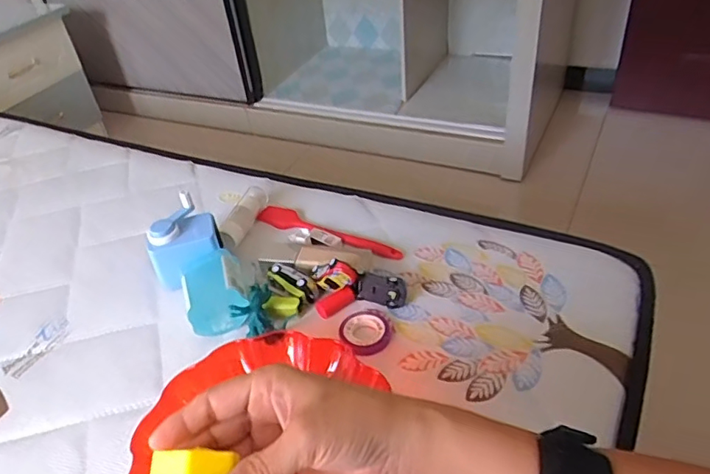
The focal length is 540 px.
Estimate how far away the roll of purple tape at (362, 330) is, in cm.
54.5
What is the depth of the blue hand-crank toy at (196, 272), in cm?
60.4
